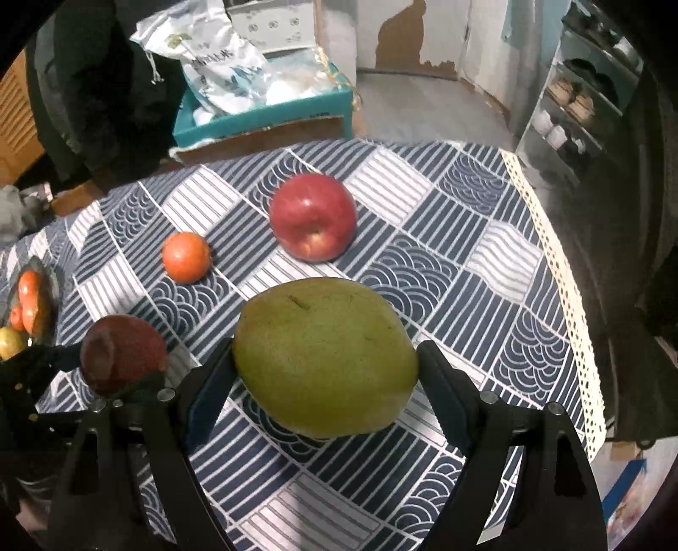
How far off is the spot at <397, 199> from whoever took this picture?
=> 260 mm
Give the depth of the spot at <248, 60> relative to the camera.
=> 432 mm
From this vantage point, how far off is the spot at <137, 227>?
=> 255 mm
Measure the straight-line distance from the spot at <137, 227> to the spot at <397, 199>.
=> 306 mm
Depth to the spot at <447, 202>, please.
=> 256 mm
